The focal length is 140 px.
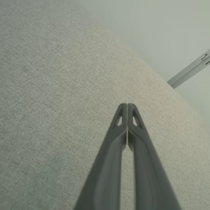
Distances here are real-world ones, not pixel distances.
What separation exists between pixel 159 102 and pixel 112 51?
0.538 feet

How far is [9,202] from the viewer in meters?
0.13

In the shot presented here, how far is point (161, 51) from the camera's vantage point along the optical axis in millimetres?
689

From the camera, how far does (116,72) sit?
0.28 metres

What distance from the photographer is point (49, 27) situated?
0.830 feet

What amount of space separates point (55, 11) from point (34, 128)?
25.7 centimetres

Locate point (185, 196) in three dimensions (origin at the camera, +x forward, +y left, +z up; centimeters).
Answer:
(21.6, -13.1, -15.0)

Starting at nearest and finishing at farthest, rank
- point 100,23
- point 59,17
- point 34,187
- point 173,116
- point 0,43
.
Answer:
point 34,187 → point 0,43 → point 59,17 → point 173,116 → point 100,23

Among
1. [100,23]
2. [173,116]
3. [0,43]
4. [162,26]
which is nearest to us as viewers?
[0,43]

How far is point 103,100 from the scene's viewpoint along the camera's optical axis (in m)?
0.22

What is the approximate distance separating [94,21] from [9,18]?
0.21m

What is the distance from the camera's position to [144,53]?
72.1 cm

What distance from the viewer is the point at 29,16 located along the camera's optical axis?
241 mm

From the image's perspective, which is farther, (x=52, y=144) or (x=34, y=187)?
(x=52, y=144)

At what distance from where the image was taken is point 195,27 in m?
0.57

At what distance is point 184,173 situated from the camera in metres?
0.24

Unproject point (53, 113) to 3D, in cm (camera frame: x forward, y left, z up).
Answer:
(17.5, 5.9, -1.0)

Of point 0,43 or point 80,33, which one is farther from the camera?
point 80,33

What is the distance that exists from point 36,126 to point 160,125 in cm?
21.3

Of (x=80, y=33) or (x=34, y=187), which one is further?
(x=80, y=33)

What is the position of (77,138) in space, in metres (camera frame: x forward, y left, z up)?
(0.175, 0.032, -0.040)

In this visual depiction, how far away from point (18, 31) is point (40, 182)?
203 mm

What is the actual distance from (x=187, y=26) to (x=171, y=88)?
0.37m
